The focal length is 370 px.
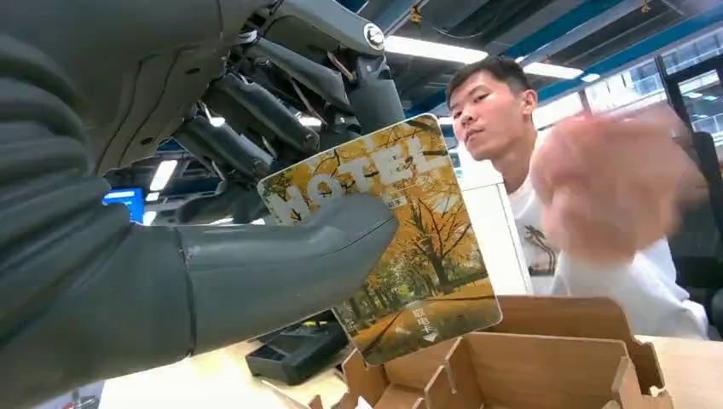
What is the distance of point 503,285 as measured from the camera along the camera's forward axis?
0.508 meters

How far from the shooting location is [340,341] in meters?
0.584
